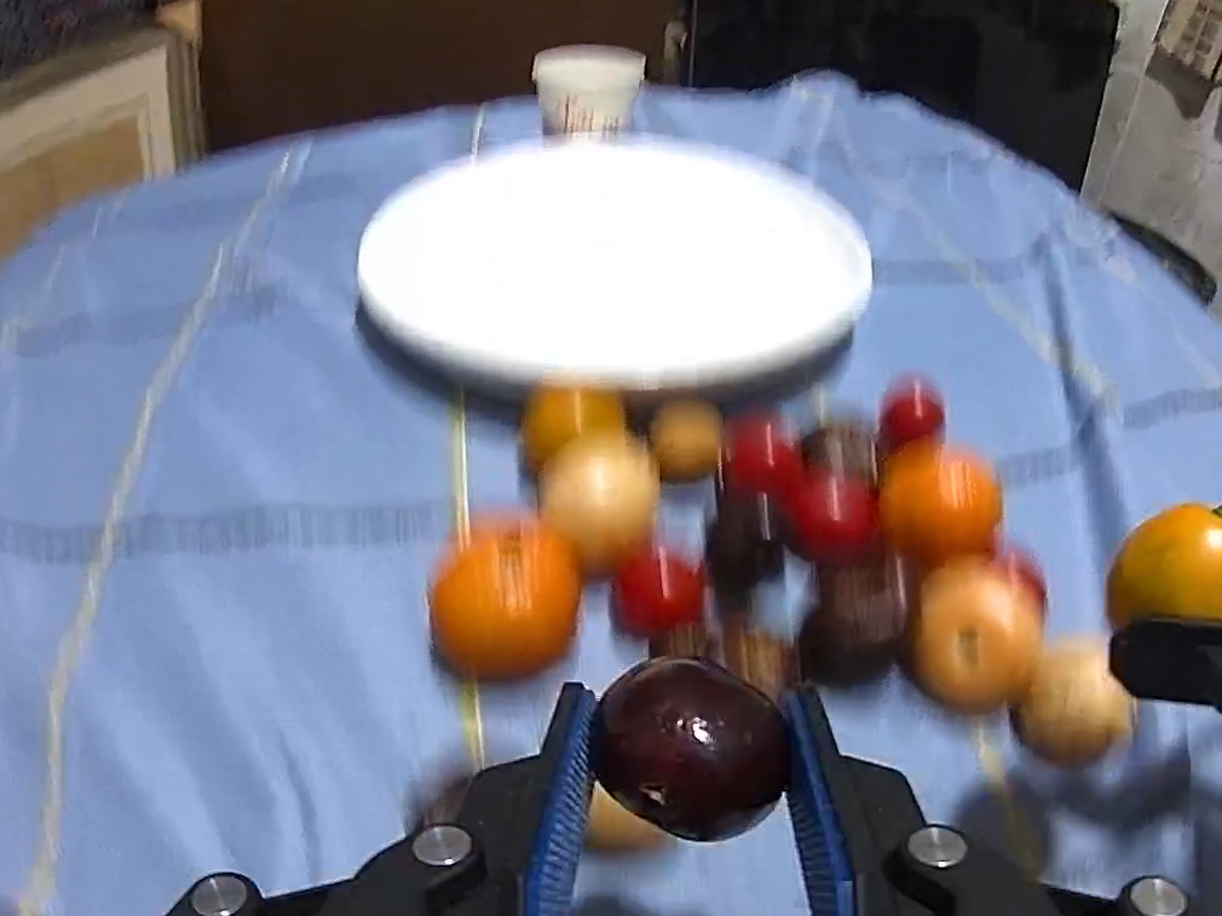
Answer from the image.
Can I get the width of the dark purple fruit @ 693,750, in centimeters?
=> Close to 3.0 centimeters.
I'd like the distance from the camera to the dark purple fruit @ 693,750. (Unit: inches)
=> It's 3.9 inches away.
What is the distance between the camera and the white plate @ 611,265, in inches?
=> Looks like 14.7 inches.
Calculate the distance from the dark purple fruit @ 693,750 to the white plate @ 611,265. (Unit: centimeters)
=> approx 32.5 centimeters
